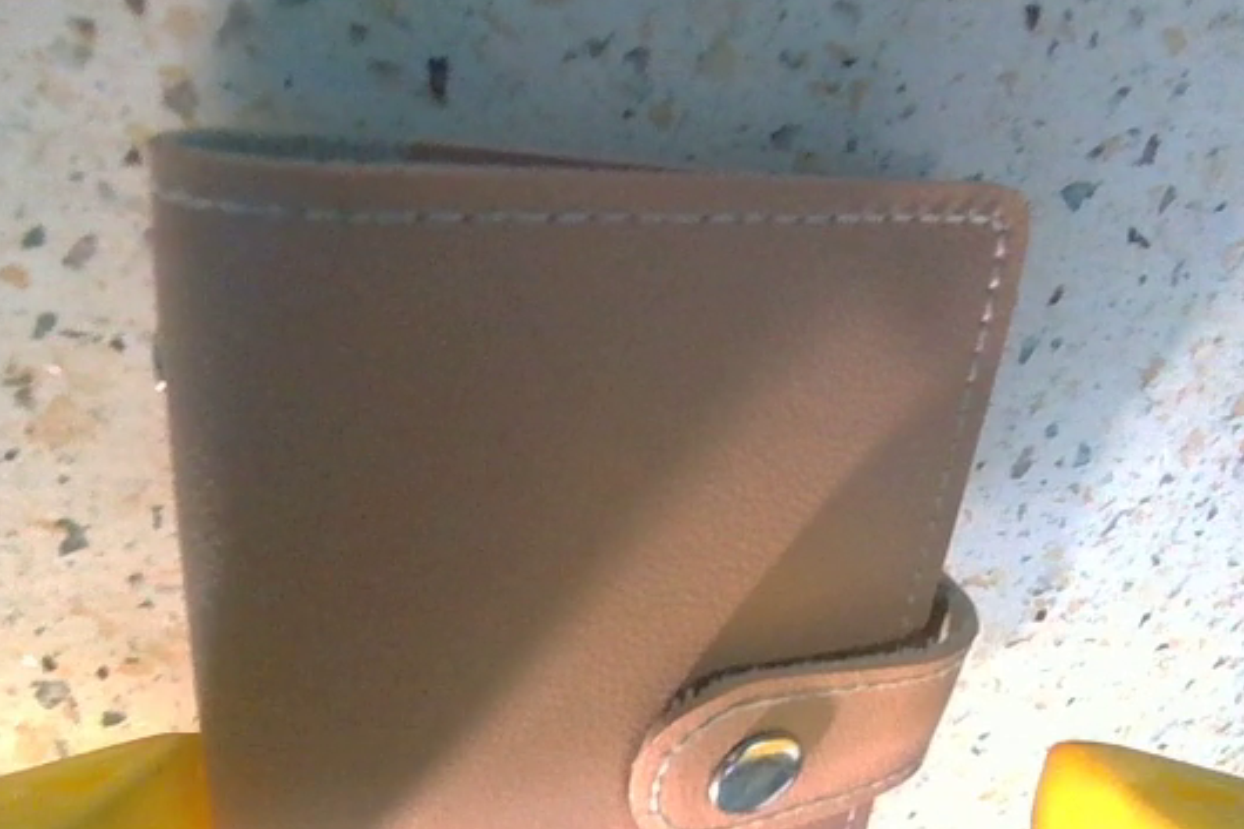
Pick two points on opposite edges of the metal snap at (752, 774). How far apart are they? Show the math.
Real size ≈ 1.0 cm
Edges: (719, 809), (790, 737)
Apparent size = √((790 − 719)² + (809 − 737)²) = 101 px
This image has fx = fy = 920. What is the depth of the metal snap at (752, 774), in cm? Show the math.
Depth = focal length × real size ÷ apparent size = 920 × 1.0 ÷ 101 = 9.1 cm
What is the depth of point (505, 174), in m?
0.061
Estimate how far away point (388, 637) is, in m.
0.073
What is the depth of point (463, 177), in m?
0.060
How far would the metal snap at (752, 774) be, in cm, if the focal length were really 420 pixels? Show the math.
Depth = focal length × real size ÷ apparent size = 420 × 1.0 ÷ 101 = 4.2 cm
